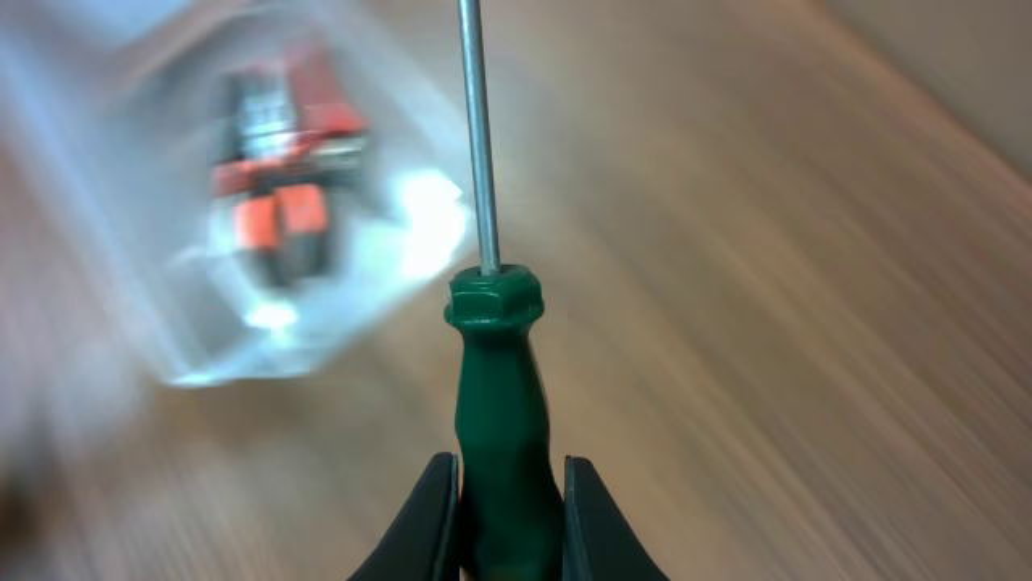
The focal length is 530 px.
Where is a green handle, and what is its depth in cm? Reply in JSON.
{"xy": [510, 505], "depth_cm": 8.3}
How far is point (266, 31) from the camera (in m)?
0.404
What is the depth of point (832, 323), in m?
0.315
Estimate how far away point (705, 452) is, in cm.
30.5
